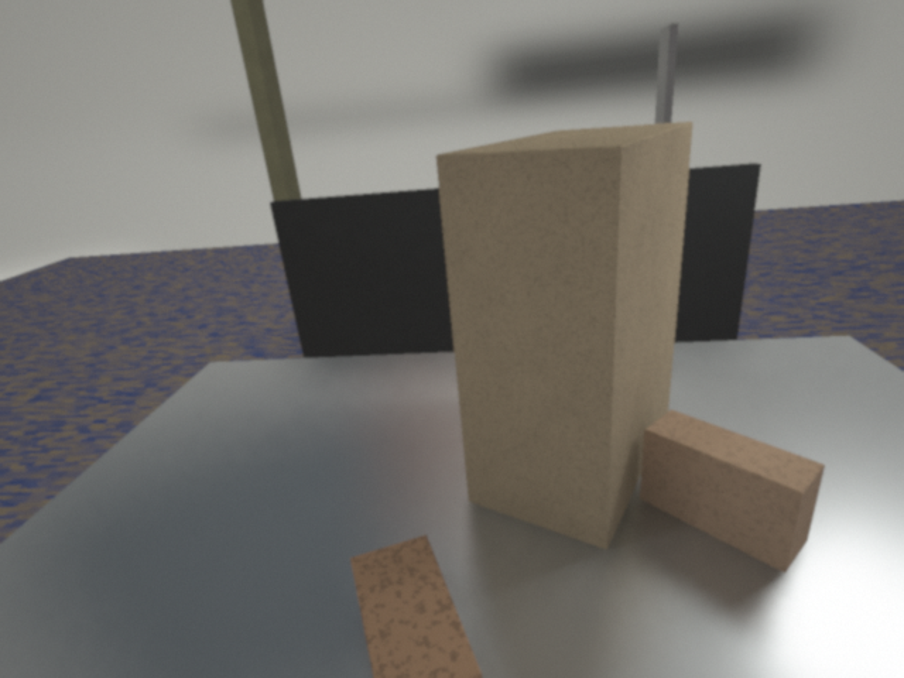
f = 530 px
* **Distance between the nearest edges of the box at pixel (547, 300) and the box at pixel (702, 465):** 0.6 centimeters
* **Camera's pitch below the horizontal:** 23°
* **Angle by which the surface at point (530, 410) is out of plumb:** 0°
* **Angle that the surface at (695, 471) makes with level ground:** 90°
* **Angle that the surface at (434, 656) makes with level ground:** 0°
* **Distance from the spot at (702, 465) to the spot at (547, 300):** 14.9 centimeters
